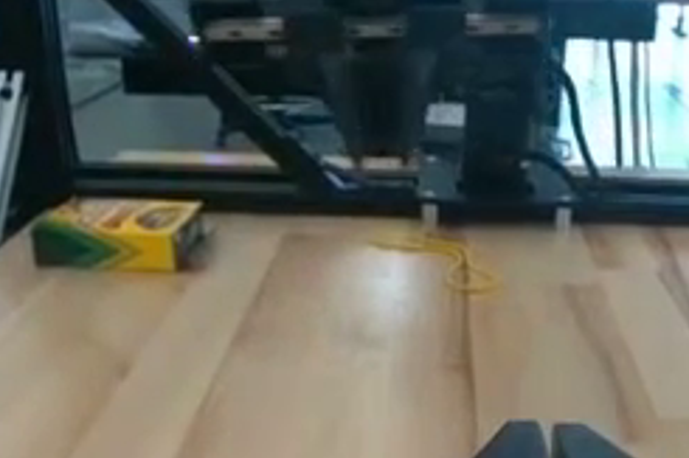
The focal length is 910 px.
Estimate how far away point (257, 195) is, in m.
0.736
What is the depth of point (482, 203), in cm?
72.7
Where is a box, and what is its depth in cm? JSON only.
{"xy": [91, 234], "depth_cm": 61.2}
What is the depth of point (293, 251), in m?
0.661
